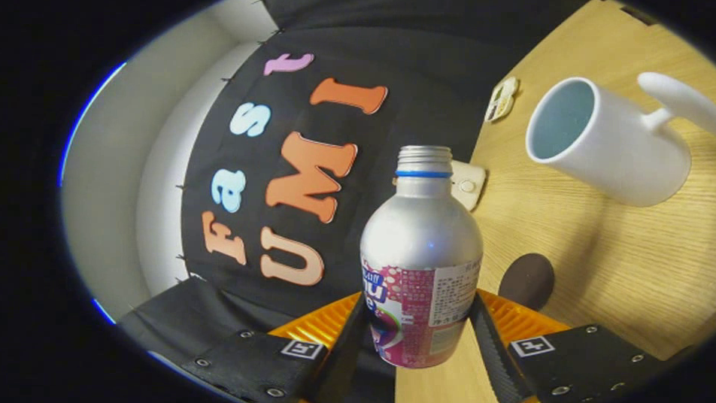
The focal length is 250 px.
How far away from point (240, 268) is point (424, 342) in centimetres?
123.9

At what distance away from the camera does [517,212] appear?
282mm

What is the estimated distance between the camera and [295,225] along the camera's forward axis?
3.281ft

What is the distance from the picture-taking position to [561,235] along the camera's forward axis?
6.77 inches

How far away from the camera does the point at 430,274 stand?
0.097 m

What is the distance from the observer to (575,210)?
6.24 inches

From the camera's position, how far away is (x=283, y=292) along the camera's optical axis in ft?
3.559

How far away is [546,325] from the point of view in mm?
72

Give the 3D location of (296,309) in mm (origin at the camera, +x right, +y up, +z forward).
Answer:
(-330, -598, 1091)

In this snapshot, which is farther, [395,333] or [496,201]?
[496,201]

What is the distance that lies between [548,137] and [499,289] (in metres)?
0.238

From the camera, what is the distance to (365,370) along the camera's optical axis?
88.0 cm

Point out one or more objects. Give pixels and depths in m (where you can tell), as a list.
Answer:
- dark round coaster (528, 280): 0.207 m
- wooden table (638, 288)
- white cup (603, 143)
- white wall (150, 154)
- silver bottle (421, 259): 0.097 m
- black cloth wall (405, 47): 0.776 m

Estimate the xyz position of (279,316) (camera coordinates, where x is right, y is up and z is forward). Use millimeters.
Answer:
(-429, -645, 1079)

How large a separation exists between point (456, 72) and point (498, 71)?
0.172 m

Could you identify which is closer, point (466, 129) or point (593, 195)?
point (593, 195)

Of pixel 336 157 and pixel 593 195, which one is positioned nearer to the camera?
pixel 593 195

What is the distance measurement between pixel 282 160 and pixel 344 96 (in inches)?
14.84
